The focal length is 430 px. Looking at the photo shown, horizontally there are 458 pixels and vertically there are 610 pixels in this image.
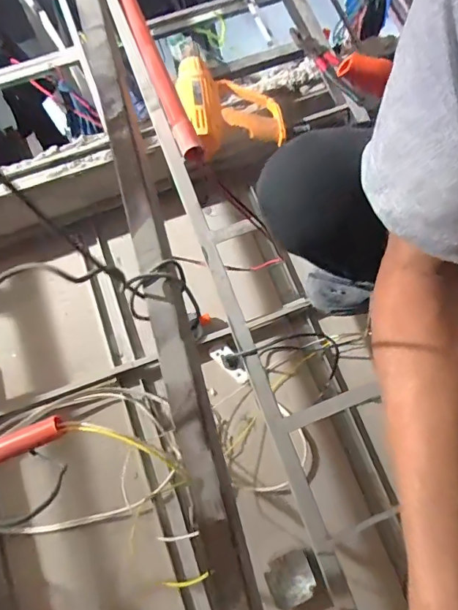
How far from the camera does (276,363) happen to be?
1001 mm

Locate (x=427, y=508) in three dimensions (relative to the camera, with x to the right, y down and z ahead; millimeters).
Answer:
(122, 124, 256)

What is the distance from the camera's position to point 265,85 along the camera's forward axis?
1026mm

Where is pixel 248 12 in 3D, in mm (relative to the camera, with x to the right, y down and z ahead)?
(67, -989, 1414)

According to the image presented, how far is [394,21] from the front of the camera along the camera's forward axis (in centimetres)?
231.6

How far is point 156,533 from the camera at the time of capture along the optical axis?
925 mm

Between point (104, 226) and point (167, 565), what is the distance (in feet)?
2.661

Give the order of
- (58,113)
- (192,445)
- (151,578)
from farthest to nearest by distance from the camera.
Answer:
(58,113) > (151,578) > (192,445)

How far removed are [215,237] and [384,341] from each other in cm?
49.1

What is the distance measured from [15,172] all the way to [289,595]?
1055mm

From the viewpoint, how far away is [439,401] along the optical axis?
0.929ft

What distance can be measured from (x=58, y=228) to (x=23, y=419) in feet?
1.502

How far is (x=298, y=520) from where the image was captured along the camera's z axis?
898 millimetres

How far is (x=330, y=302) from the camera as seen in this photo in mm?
709

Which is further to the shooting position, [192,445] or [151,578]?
[151,578]

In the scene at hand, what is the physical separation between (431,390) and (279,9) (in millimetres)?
1467

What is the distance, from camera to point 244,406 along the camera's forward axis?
0.984m

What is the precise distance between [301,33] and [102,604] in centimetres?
126.1

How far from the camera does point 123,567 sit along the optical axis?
2.981 feet

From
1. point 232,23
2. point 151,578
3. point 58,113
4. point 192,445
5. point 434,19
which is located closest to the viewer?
point 434,19

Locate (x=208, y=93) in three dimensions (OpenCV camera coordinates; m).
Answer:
(-0.037, -0.406, 0.813)

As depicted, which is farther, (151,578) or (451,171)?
(151,578)
